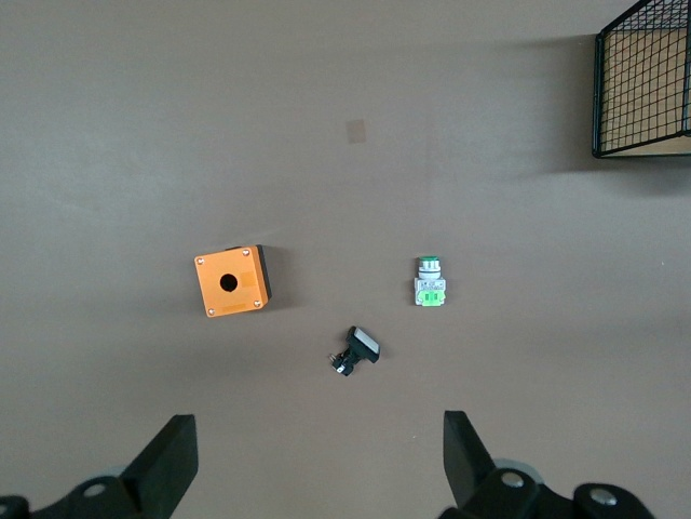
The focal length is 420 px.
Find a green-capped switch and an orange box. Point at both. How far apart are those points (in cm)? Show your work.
Green-capped switch: pixel (430, 285), depth ≈ 54.7 cm
Orange box: pixel (233, 280), depth ≈ 51.7 cm
Offset across the image ≈ 24.8 cm
Depth offset = 54.7 - 51.7 = 3.0 cm
Total distance = sqrt(offset across the image^2 + depth offset^2) = sqrt(24.8^2 + 3.0^2) = 25.0 cm
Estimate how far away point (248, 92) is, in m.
0.544
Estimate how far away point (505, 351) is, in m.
0.583
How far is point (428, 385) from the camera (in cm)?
58.9
